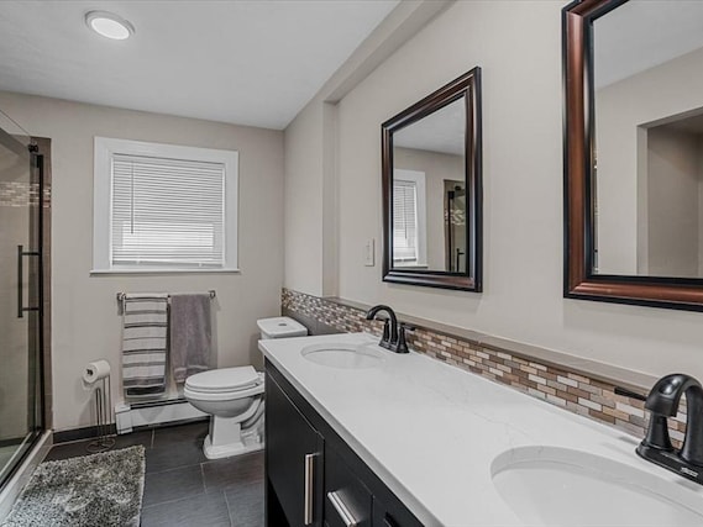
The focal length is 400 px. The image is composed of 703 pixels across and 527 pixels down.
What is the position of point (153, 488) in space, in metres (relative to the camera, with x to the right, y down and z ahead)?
(-1.05, 1.19, 2.07)

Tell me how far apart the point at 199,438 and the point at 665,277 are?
2702mm

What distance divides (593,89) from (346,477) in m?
1.09

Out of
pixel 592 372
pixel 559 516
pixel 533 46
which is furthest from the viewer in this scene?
pixel 533 46

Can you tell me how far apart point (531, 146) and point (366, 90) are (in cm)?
116

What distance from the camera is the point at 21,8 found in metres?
1.61

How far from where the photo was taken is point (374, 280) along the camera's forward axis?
202 cm

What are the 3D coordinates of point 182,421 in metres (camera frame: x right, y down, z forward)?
(-1.22, 1.14, 2.83)

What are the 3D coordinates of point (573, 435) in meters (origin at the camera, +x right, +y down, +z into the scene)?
(0.48, 0.37, 0.88)

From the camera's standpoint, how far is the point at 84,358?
8.59ft

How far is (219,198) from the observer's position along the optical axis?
3.02 meters

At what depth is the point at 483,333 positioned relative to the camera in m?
1.34

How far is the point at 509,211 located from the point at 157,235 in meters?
2.46

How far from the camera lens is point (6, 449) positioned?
213 cm

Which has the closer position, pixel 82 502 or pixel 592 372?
pixel 592 372

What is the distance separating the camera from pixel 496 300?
130cm

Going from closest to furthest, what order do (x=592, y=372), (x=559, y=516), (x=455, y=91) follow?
(x=559, y=516)
(x=592, y=372)
(x=455, y=91)

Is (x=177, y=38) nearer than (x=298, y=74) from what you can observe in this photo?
Yes

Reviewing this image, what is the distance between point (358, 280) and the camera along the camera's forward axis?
2171 millimetres

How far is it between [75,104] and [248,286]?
1.69m

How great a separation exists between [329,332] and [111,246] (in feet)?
5.39

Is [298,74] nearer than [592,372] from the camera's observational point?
No

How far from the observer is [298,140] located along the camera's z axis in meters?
2.88
